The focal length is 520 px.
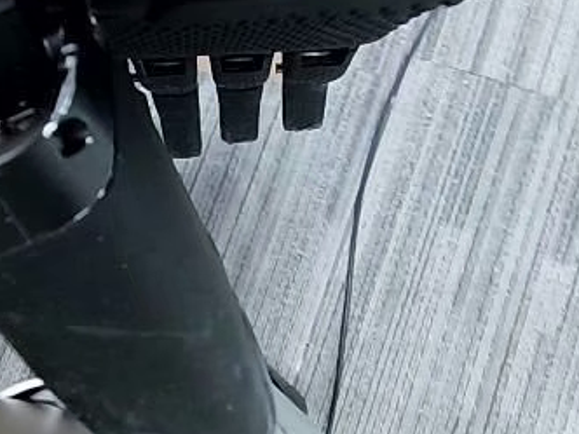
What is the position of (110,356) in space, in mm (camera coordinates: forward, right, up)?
(86, -30, -24)

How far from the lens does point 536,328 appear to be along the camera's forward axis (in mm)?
589

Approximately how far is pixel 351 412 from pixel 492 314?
0.565 ft

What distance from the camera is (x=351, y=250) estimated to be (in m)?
0.573

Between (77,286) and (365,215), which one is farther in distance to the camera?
(365,215)

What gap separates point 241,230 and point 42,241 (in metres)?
0.493

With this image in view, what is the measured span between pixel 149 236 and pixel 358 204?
0.507m

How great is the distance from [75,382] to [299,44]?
0.220 ft

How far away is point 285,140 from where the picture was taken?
573 millimetres

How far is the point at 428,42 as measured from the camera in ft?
1.981

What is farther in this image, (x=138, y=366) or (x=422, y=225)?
(x=422, y=225)

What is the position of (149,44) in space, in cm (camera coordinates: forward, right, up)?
(7.1, -2.0, 2.5)

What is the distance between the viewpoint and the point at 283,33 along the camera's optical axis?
0.074 meters

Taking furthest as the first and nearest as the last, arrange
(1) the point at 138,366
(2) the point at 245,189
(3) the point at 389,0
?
1. (2) the point at 245,189
2. (1) the point at 138,366
3. (3) the point at 389,0

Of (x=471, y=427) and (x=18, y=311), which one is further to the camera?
(x=471, y=427)

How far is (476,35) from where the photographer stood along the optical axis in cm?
61.0

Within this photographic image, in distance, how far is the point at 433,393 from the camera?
0.568 m

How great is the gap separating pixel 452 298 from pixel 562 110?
9.08 inches

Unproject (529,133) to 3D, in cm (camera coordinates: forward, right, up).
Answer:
(60.7, 24.4, 8.9)

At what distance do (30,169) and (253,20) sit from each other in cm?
3.5

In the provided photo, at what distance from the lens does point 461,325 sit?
0.580m

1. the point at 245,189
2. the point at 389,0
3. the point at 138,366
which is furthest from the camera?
the point at 245,189

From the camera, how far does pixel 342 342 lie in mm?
561
